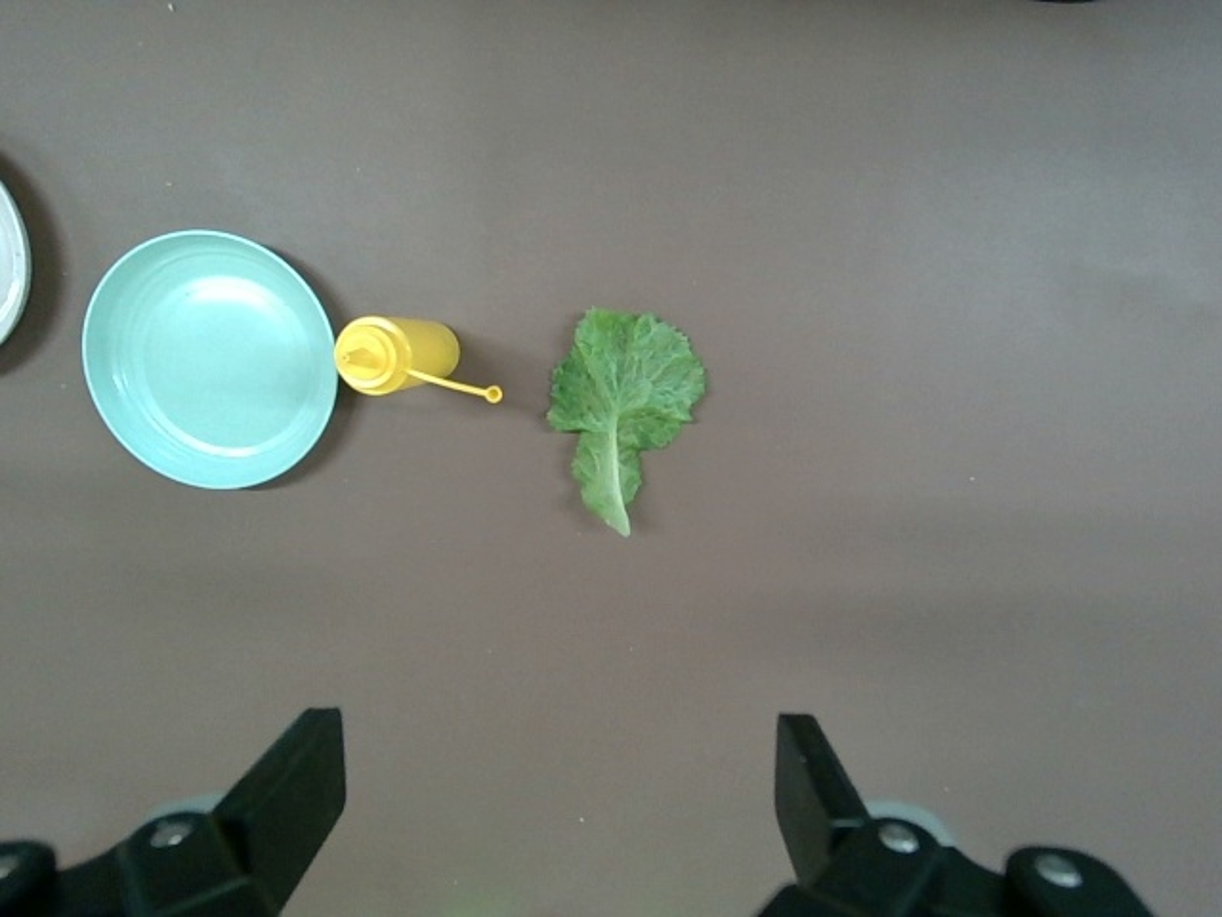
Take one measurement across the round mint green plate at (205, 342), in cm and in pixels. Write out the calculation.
True size: about 19.8 cm
Edge pixels: (210, 232), (210, 488)
Apparent size = 488 - 232 = 256 px
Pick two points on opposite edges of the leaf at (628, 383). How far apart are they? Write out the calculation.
True size: about 14.0 cm
Edge pixels: (576, 478), (663, 321)
Apparent size = sqrt((663 - 576)^2 + (478 - 321)^2) = 179 px
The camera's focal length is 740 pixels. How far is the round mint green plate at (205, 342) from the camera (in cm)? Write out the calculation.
Distance from the camera = focal length * true size / apparent size = 740 * 19.8 / 256 = 57.2 cm
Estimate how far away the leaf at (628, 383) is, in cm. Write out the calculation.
Distance from the camera = focal length * true size / apparent size = 740 * 14.0 / 179 = 57.9 cm
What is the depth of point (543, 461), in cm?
60.2
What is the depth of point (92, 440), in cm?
60.4
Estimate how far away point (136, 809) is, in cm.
66.3
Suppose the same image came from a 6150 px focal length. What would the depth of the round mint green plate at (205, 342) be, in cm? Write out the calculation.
Distance from the camera = focal length * true size / apparent size = 6150 * 19.8 / 256 = 475.7 cm
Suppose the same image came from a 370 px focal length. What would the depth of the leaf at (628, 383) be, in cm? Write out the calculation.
Distance from the camera = focal length * true size / apparent size = 370 * 14.0 / 179 = 28.9 cm
